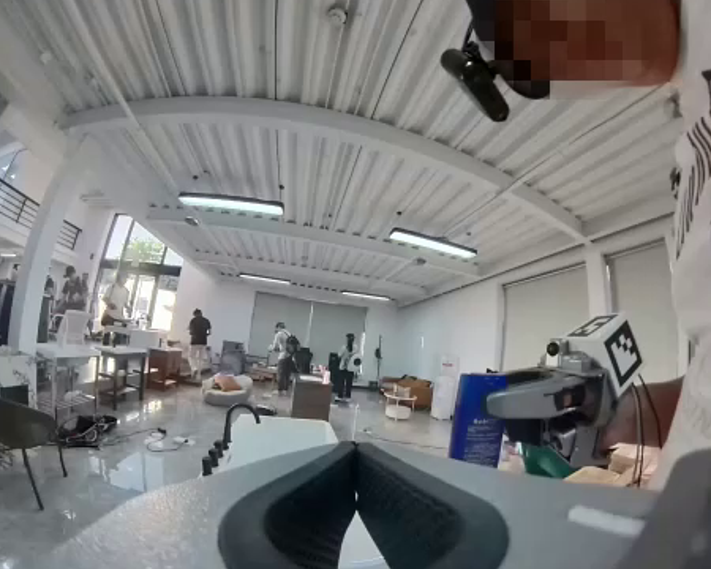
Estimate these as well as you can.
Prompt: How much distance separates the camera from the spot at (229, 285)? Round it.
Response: About 5.7m

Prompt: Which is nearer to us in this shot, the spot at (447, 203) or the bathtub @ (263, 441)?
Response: The bathtub @ (263, 441)

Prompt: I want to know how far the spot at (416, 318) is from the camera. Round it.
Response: About 6.2m

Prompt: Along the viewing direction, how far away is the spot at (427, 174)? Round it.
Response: About 2.3m

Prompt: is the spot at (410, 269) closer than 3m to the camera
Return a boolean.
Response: False

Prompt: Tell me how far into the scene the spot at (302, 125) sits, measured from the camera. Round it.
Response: About 1.6m

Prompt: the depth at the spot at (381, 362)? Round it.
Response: About 5.9m

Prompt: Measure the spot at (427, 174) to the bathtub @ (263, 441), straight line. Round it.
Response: About 2.9m

